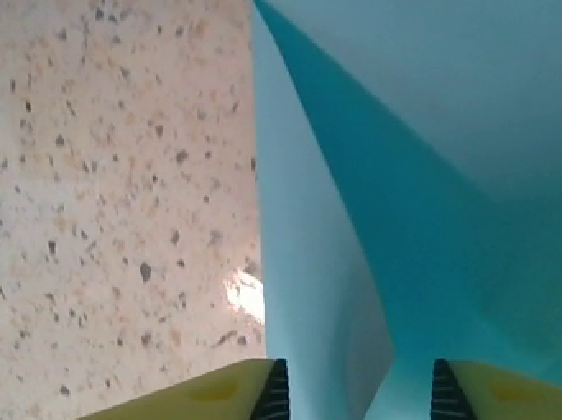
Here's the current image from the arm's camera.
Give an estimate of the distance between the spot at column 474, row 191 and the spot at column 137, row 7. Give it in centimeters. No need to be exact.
About 9 cm.
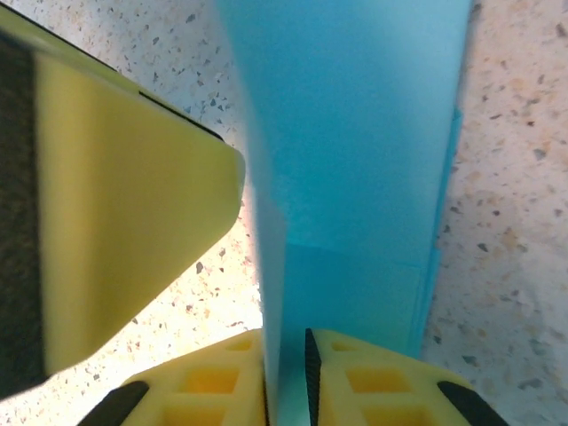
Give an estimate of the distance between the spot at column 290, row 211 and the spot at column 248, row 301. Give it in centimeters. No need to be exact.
About 4 cm.
